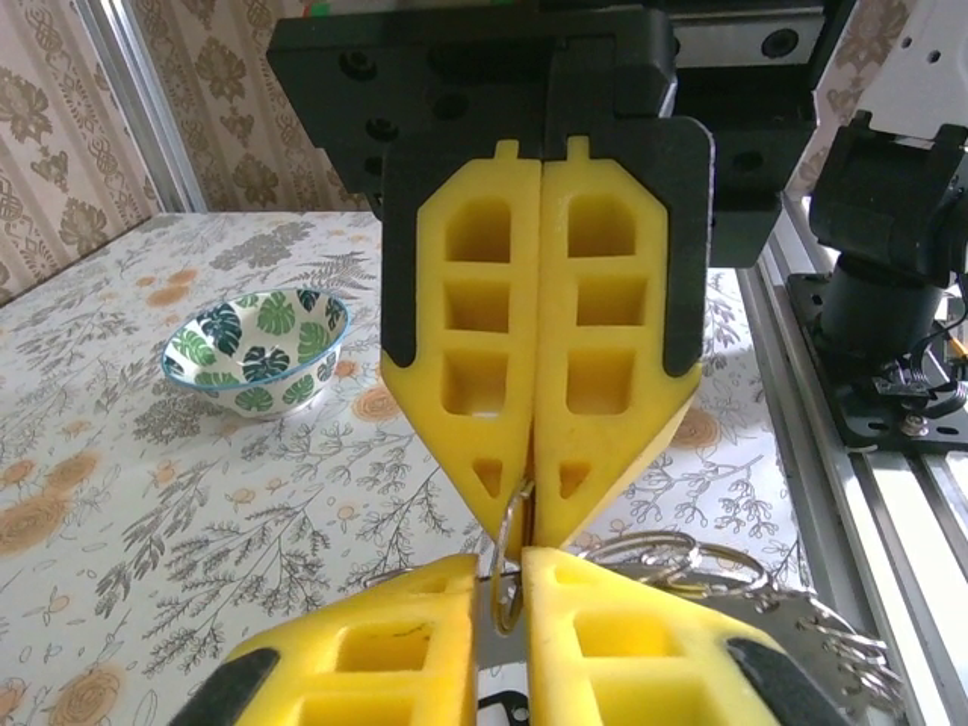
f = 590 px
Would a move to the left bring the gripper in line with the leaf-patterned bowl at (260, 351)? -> yes
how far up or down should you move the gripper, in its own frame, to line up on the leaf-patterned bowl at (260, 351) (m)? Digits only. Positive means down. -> 0.113
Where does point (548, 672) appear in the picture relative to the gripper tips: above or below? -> below
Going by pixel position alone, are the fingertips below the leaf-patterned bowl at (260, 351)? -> yes
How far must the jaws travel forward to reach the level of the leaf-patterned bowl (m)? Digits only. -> 0.333
